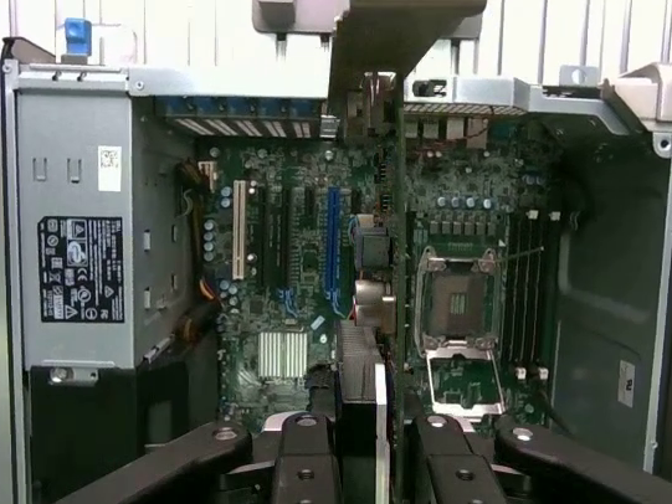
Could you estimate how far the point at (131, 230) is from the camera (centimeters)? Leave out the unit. 29.0
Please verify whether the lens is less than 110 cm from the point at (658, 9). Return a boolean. True
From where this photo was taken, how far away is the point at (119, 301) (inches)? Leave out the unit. 11.6
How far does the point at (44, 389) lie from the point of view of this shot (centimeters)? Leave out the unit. 29.7
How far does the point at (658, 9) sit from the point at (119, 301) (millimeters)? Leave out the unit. 526
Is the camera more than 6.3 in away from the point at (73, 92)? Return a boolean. True
